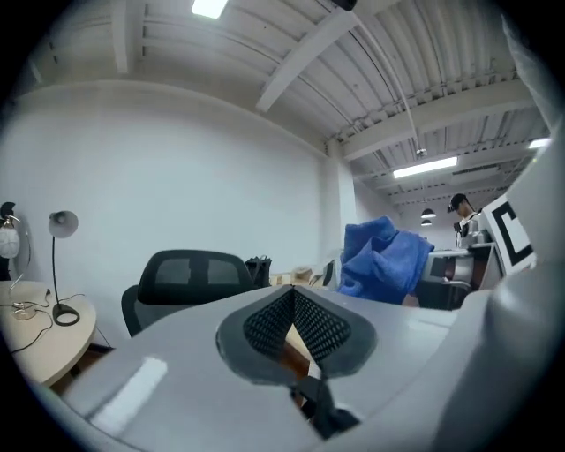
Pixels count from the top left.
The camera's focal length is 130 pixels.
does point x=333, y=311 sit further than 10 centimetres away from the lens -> No.
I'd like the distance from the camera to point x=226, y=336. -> Point x=226, y=336 sits about 4.7 centimetres away.
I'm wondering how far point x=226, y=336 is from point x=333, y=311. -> roughly 5.8 centimetres
